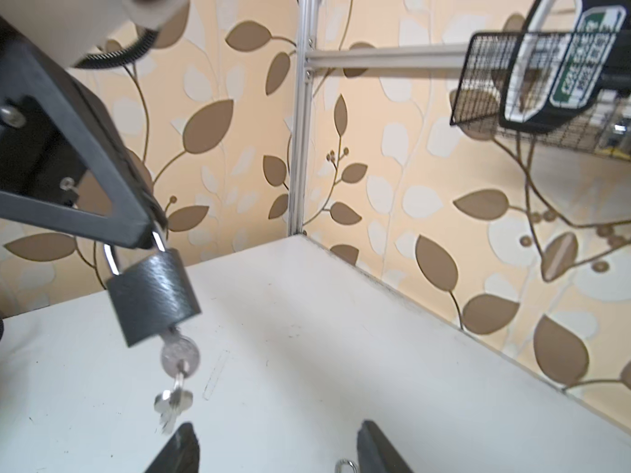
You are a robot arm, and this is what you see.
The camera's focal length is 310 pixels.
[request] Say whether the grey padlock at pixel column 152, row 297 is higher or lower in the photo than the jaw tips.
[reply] higher
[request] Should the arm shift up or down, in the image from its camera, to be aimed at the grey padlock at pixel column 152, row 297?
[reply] up
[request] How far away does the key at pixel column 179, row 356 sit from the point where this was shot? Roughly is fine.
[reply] approx. 5in
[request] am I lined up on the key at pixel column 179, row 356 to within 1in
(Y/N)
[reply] N
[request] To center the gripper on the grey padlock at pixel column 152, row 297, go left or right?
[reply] left
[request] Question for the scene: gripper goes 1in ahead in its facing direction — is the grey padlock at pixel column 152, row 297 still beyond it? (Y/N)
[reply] Y
